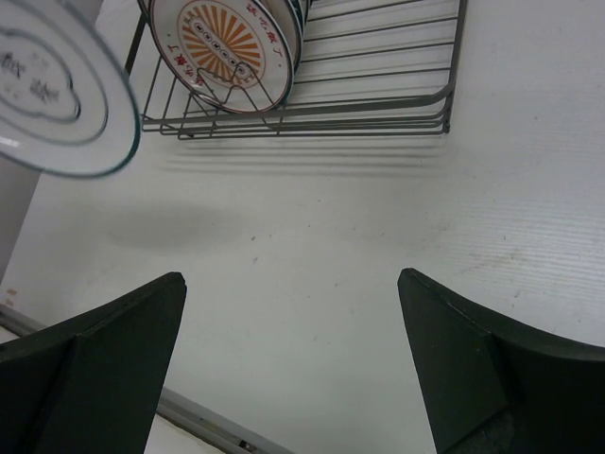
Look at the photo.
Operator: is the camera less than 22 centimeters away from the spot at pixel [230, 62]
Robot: Nope.
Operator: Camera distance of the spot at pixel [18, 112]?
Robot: Around 28.9 centimeters.
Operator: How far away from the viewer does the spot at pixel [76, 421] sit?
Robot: Around 7.9 centimeters.
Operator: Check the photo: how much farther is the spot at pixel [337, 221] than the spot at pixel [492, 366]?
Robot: Around 33.9 centimeters.
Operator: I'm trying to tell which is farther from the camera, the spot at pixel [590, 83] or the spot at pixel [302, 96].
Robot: The spot at pixel [302, 96].
